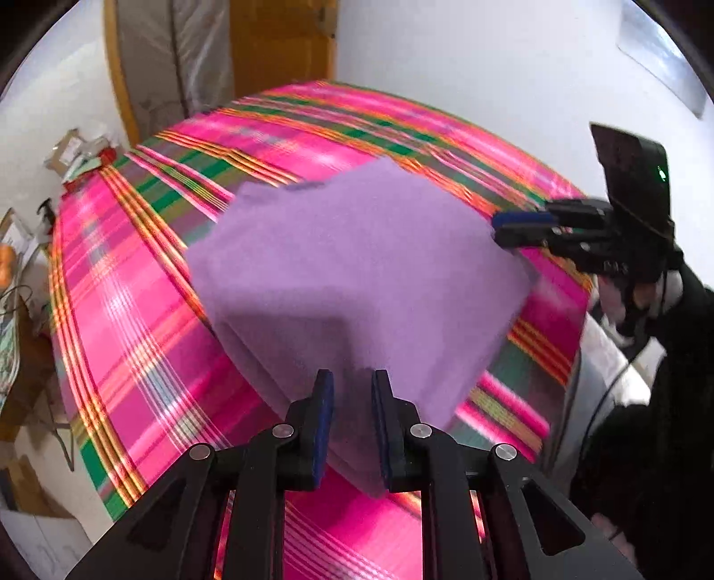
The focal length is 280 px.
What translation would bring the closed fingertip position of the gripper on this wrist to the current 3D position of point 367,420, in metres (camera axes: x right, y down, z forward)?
(0.006, 0.021, -0.002)

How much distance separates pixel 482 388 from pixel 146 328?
25.5 centimetres

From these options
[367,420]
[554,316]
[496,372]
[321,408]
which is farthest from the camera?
[554,316]

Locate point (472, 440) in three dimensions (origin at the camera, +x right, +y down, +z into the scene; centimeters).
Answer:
(7.5, 8.6, 15.1)

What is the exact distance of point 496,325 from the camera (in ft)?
0.58

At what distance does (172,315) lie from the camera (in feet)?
0.59

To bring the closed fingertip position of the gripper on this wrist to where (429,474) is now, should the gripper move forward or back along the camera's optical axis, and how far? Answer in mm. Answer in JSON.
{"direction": "back", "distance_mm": 72}

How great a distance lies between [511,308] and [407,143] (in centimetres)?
28.8

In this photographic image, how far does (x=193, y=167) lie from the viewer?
290 mm

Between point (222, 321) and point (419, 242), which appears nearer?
point (222, 321)

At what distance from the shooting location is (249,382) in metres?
0.14

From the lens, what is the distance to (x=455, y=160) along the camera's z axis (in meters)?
0.33

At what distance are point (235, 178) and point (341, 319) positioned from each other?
24.2 cm

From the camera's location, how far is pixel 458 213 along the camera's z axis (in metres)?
0.22

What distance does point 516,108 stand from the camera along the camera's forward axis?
0.67 meters

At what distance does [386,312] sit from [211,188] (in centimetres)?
25.4

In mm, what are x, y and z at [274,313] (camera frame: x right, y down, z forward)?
(-44, 4, 142)

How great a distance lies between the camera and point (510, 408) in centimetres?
16.2

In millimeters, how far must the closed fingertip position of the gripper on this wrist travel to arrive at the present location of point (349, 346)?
18

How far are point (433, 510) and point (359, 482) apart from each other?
94 mm

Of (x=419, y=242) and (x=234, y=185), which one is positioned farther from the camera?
(x=234, y=185)

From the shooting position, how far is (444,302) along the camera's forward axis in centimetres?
17.1

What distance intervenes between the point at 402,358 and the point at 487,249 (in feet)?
0.42

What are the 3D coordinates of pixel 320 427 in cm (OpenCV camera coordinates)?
(-1.1, 3.9, 8.2)

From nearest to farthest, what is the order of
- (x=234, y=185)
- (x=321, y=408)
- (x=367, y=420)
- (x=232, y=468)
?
(x=232, y=468) < (x=321, y=408) < (x=367, y=420) < (x=234, y=185)

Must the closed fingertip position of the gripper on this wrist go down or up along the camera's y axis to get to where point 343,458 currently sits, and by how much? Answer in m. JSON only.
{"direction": "down", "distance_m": 0.042}

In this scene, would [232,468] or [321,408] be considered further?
[321,408]
